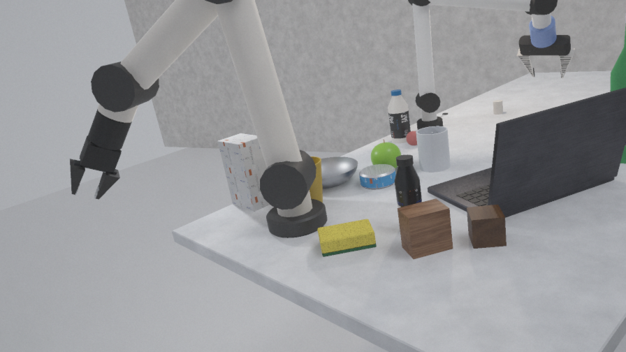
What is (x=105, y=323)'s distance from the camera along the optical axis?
240.1cm

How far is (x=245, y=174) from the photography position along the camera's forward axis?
1.099m

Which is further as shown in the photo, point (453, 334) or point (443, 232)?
point (443, 232)

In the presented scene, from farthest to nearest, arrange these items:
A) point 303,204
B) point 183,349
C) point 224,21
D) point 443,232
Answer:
1. point 183,349
2. point 303,204
3. point 224,21
4. point 443,232

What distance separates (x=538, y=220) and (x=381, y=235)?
27.4cm

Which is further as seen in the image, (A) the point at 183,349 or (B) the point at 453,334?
(A) the point at 183,349

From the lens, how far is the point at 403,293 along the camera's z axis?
0.718 m

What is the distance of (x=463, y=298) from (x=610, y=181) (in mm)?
489

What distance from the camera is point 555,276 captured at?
2.275 feet

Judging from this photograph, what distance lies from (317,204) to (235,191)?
249 millimetres

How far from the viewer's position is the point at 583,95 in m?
1.614

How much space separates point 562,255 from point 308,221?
442 mm

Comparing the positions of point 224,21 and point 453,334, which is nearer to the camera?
point 453,334

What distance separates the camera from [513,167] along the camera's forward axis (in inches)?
32.92

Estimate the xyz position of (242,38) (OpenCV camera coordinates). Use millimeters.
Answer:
(-126, -243, 866)

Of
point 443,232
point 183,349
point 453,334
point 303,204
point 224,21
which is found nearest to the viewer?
point 453,334

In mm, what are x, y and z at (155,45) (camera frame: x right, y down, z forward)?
(-296, -245, 919)

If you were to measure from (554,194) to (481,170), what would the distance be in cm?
20.4

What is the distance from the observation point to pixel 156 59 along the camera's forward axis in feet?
3.070

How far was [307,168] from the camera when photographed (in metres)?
0.956

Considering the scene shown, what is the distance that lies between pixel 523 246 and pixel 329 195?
1.558 feet

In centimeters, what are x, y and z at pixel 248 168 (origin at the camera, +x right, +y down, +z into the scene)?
(-14.5, -1.6, 110.0)

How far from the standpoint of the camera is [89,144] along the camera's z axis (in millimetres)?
1015
